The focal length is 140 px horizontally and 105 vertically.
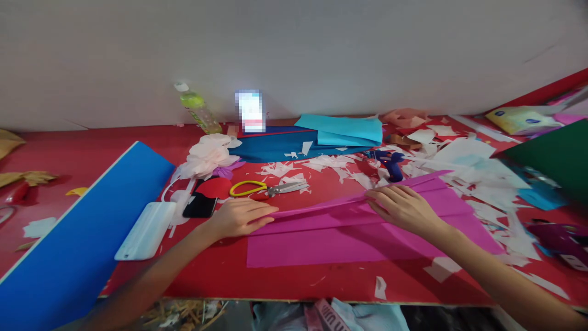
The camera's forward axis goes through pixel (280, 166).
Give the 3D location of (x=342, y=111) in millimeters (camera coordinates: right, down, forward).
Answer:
(225, -268, 525)

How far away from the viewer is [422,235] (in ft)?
0.758

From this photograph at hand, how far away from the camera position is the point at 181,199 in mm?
379

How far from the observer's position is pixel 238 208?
0.239 metres

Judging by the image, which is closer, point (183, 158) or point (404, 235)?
point (404, 235)

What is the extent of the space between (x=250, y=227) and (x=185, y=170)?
28.3 cm

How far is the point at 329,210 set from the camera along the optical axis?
1.102 ft

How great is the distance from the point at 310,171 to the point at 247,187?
18.8cm

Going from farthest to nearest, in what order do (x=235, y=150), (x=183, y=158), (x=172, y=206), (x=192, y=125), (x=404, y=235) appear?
(x=192, y=125)
(x=183, y=158)
(x=235, y=150)
(x=172, y=206)
(x=404, y=235)

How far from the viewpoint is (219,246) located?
313 mm

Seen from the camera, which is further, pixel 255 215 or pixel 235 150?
pixel 235 150

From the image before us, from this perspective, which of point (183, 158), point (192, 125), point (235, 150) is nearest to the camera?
point (235, 150)

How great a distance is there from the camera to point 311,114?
1.735 feet

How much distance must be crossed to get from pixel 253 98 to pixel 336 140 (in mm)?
307

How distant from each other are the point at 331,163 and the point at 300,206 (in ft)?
0.630

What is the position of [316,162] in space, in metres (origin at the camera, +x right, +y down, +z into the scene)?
(0.109, -0.021, 0.432)

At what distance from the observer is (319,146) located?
0.468 metres

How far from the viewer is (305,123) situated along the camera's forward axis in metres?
0.503

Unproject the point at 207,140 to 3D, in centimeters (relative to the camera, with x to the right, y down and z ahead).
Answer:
(-24.0, -11.8, 47.1)

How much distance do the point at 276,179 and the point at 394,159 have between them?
30.4 centimetres

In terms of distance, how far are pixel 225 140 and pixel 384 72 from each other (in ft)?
2.040

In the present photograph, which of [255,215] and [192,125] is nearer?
[255,215]

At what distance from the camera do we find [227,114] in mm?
550
